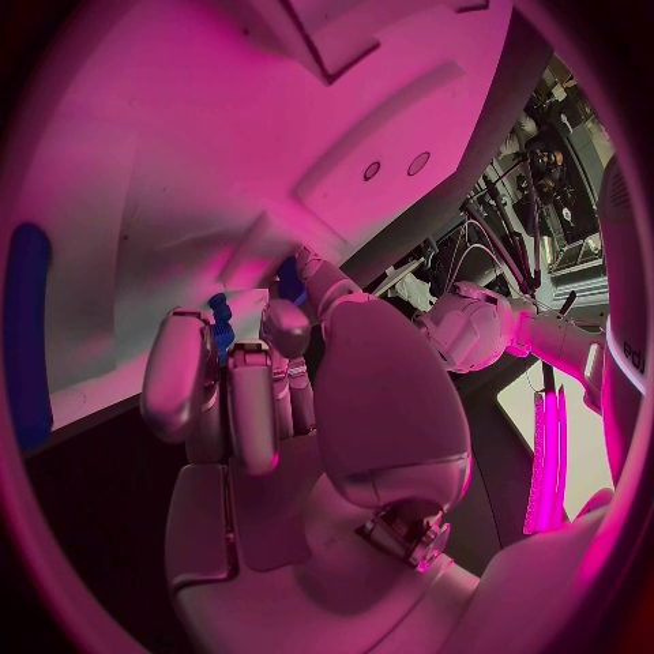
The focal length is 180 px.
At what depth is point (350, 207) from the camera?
11.8 cm

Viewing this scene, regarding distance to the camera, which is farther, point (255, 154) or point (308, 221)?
point (308, 221)

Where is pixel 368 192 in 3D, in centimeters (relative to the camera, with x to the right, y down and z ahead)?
(3.3, -7.5, 11.4)

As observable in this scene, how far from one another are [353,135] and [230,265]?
8.8cm

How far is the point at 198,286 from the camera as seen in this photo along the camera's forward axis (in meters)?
0.097

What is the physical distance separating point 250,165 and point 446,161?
18.3cm

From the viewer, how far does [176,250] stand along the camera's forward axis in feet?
0.216

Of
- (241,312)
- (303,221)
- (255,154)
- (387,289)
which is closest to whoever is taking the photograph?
(255,154)

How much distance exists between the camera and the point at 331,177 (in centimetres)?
8.3

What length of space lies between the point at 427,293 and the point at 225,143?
176.7cm

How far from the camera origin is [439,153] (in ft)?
0.355

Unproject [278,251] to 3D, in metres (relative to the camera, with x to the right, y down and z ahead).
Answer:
(-0.028, -0.039, 0.114)

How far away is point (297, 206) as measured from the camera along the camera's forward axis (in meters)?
0.097

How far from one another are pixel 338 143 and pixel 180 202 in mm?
73

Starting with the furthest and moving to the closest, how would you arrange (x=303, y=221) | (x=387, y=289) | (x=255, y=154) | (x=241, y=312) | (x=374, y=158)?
(x=387, y=289) > (x=241, y=312) > (x=303, y=221) > (x=374, y=158) > (x=255, y=154)

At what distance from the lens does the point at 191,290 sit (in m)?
0.095

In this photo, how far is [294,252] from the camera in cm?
12.8

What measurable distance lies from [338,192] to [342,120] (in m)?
0.036

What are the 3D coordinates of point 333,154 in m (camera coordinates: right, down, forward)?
(0.005, -0.068, 0.076)

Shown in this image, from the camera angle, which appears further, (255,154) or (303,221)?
(303,221)

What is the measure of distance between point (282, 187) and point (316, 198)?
0.020m

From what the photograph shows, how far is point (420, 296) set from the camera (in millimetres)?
1504

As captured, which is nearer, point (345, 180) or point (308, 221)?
point (345, 180)
